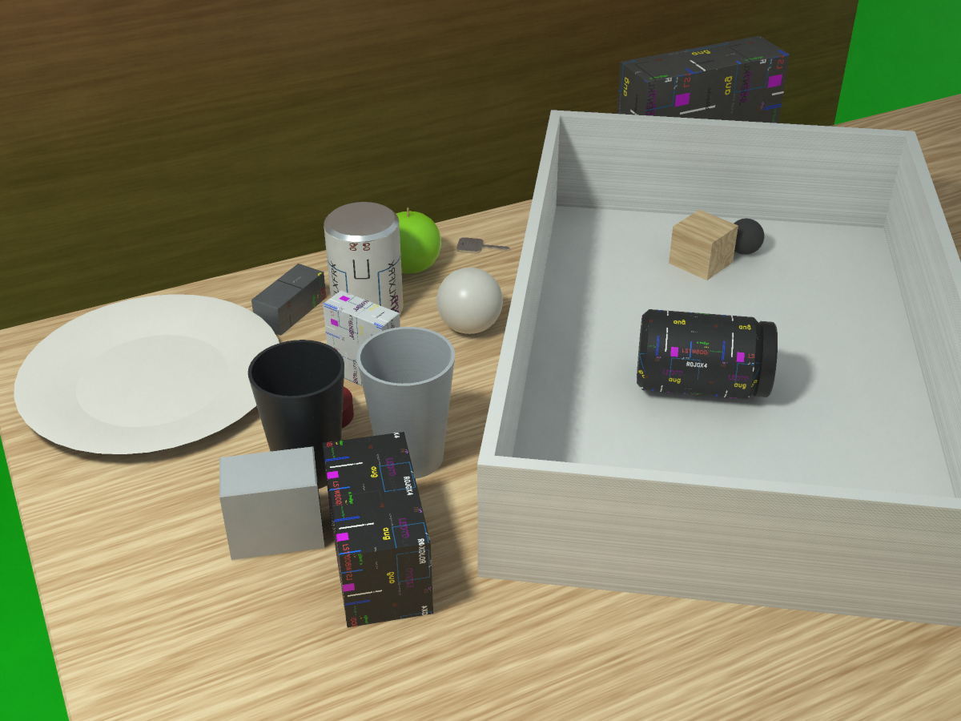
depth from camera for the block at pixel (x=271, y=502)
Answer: 91 cm
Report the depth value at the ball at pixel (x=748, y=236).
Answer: 127 cm
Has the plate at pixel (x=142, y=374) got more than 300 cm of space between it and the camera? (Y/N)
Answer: N
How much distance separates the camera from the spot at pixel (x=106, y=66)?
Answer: 140 cm
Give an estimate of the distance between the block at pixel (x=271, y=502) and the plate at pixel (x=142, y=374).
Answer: 29 cm
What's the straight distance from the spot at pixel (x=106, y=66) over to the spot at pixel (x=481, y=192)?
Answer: 58 cm
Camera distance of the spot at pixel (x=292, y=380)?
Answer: 100 cm
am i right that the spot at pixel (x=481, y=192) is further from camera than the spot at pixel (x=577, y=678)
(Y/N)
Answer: Y
